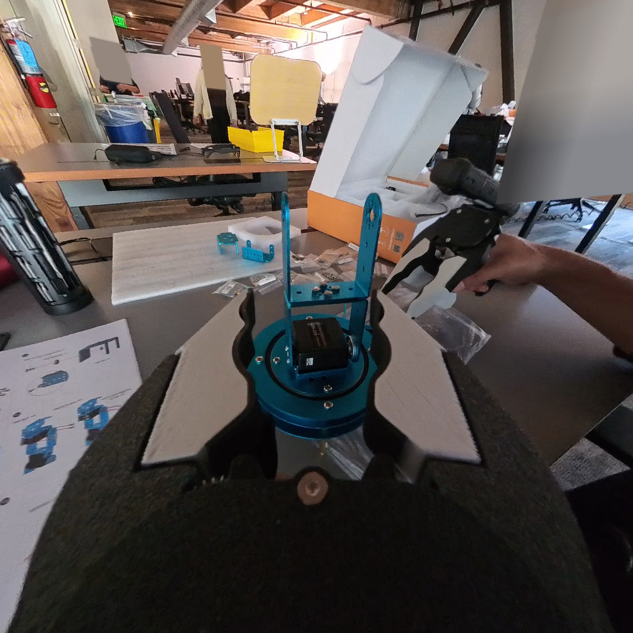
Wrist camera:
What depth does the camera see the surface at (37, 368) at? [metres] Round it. 0.29 m
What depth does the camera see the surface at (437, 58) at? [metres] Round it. 0.55 m
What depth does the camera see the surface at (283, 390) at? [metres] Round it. 0.19 m
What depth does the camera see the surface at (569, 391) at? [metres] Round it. 0.31 m
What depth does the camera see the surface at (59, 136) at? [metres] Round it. 2.78 m
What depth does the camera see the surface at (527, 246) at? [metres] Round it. 0.32 m
